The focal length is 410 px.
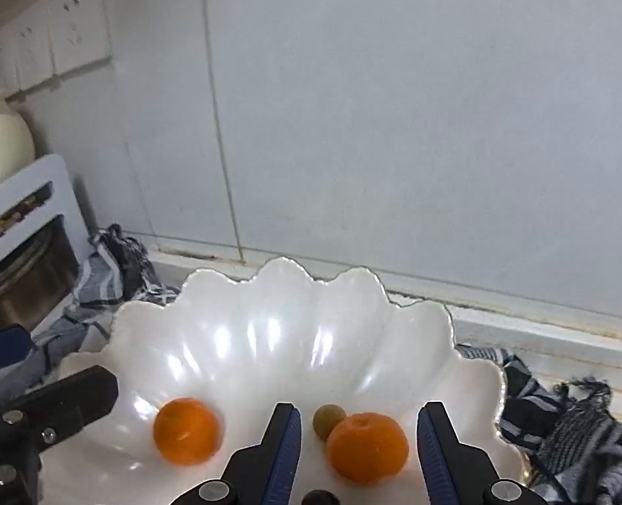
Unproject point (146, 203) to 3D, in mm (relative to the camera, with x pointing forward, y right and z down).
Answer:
(373, -160, -50)

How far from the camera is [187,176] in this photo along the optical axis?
0.335 meters

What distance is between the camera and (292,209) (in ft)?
1.019

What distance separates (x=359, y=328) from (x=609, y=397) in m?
0.195

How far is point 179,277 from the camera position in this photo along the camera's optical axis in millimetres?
381

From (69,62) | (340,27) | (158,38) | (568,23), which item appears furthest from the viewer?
(69,62)

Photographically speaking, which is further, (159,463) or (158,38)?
(158,38)

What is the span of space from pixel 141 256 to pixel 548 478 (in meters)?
0.394

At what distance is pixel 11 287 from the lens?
0.319m

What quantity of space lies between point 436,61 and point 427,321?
0.539ft

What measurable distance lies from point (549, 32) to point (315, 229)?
0.703 ft

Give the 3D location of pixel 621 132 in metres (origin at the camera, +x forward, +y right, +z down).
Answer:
(0.180, 0.176, -0.078)

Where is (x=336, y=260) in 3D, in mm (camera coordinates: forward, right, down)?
(320, 20, 6)

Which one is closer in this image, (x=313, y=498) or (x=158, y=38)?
(x=313, y=498)

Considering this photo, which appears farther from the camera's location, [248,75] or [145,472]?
[248,75]

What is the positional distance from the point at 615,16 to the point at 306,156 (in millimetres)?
221

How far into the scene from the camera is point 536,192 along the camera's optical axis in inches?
8.85

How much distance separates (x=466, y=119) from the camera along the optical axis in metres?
0.222

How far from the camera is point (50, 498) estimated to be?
0.165 m

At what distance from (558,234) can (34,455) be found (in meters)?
0.290

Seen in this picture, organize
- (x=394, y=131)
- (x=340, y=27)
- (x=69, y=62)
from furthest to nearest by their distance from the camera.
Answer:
(x=69, y=62)
(x=394, y=131)
(x=340, y=27)

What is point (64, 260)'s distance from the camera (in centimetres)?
38.6

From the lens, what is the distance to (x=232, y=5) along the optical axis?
0.780 feet
